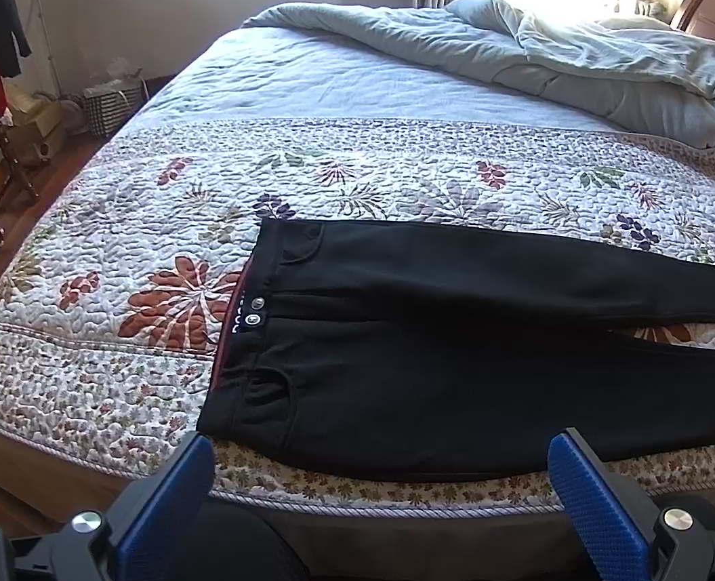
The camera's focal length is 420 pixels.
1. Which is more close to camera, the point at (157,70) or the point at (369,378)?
point at (369,378)
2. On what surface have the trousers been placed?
The trousers are lying on a quilt spread over a bed.
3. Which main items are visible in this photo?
A pair of black trousers, a quilt, a duvet, a bed and two blue gripper jaws are visible.
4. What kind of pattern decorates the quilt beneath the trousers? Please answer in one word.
Floral
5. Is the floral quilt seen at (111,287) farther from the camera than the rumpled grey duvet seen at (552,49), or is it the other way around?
rumpled grey duvet
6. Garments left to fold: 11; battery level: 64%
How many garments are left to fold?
11 garments
